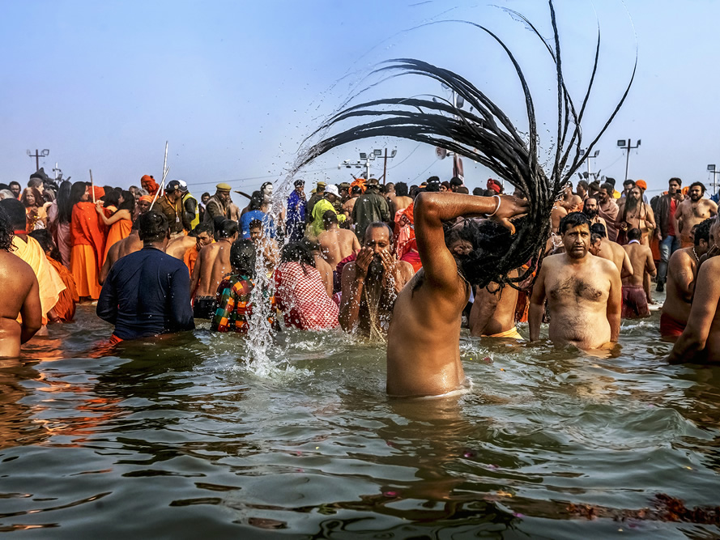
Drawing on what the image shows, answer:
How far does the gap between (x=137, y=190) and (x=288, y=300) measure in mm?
6365

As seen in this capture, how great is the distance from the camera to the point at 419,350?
398 cm

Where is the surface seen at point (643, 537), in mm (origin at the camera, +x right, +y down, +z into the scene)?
(1070, 1012, 2704)

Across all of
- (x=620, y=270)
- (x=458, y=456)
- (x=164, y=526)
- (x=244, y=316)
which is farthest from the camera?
(x=620, y=270)

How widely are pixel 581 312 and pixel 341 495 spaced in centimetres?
389

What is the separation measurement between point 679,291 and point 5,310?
5.96 meters

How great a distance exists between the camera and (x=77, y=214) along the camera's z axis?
11.6m

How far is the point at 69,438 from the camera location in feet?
12.8

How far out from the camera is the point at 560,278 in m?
6.40

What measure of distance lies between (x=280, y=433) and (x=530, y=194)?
1881 mm

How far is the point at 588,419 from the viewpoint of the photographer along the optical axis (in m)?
4.25

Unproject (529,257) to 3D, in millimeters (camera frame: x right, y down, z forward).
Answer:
(934, -71, 3963)

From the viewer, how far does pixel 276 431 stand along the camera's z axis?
158 inches

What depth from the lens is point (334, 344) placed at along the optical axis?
22.7 ft

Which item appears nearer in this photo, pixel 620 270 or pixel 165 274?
pixel 165 274

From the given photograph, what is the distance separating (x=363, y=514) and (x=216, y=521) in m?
0.57

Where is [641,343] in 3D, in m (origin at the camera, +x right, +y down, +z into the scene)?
(2.95, 0.77, 7.49)

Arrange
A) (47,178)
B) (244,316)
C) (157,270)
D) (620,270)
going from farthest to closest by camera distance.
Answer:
1. (47,178)
2. (620,270)
3. (244,316)
4. (157,270)

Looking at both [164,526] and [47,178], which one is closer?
[164,526]

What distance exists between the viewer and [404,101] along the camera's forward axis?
4223 mm

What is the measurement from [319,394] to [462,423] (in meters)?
1.24

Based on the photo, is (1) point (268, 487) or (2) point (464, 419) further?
(2) point (464, 419)

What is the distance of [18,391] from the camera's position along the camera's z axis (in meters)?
4.88
